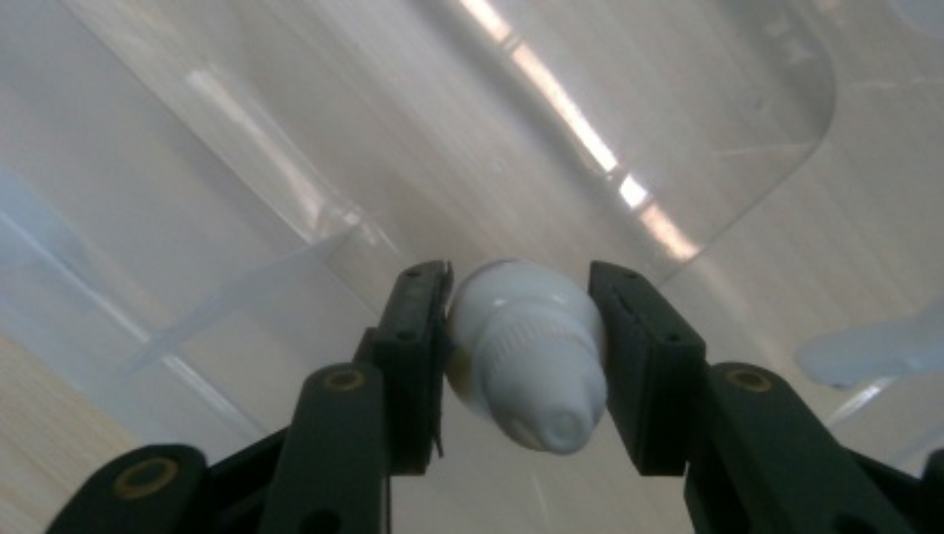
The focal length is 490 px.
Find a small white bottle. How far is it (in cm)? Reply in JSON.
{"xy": [526, 323], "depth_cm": 8.0}
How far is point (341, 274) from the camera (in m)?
0.178
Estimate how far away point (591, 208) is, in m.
0.176
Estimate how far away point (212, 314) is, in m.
0.181
